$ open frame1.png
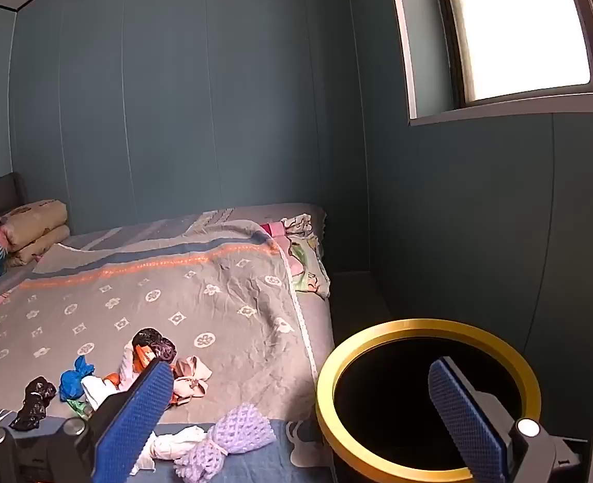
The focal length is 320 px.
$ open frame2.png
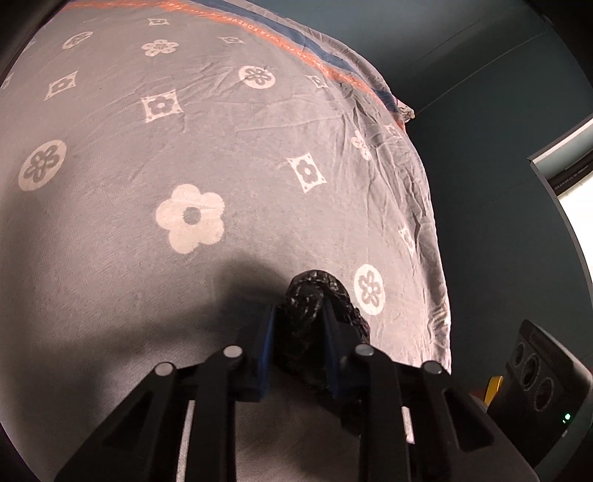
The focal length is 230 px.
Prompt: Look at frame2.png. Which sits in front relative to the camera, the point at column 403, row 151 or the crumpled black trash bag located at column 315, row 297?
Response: the crumpled black trash bag located at column 315, row 297

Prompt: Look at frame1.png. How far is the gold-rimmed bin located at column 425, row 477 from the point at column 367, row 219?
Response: 174.3 cm

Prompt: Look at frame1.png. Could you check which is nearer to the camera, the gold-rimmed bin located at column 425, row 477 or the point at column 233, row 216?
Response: the gold-rimmed bin located at column 425, row 477

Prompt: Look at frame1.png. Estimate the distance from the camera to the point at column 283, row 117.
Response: 173.7 cm

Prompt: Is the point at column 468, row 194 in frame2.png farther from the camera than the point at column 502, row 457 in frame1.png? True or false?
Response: true

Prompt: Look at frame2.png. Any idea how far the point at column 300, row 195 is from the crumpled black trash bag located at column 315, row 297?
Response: 10.7 cm

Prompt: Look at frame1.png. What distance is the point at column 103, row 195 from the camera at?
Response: 188.7 cm

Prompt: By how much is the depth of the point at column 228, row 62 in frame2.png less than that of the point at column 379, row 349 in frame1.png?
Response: 23.6 cm

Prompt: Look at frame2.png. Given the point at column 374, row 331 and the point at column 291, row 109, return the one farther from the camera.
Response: the point at column 291, row 109

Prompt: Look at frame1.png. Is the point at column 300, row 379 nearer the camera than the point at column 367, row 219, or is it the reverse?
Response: the point at column 300, row 379

